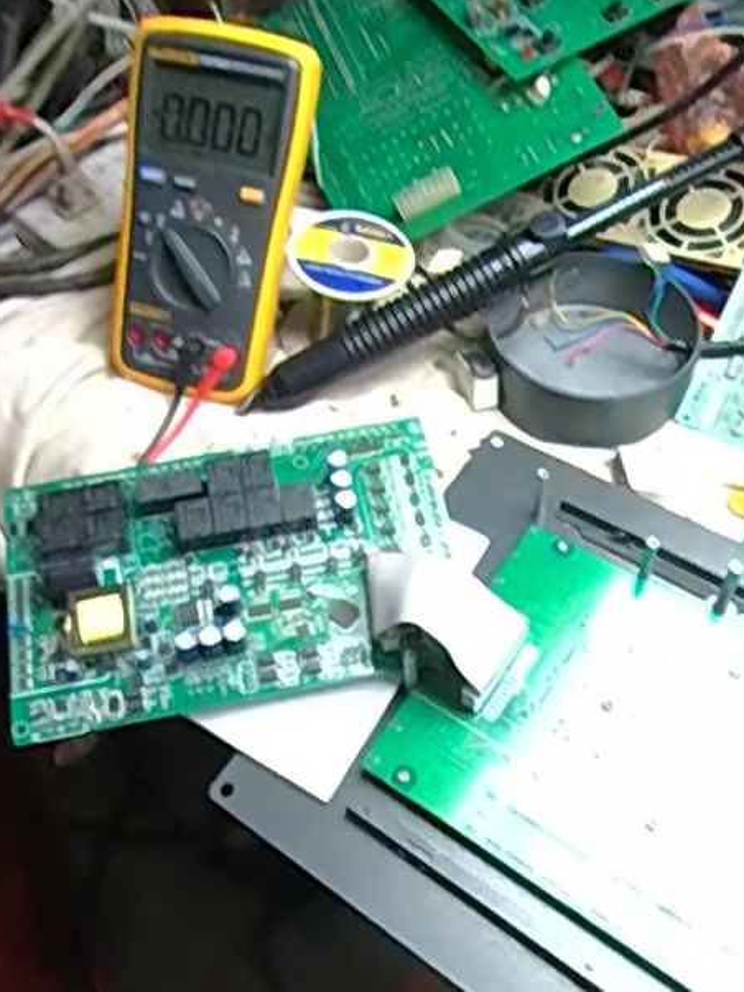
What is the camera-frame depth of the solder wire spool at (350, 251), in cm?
49.5
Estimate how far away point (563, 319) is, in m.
0.488
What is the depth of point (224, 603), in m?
0.412
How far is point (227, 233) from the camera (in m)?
0.477
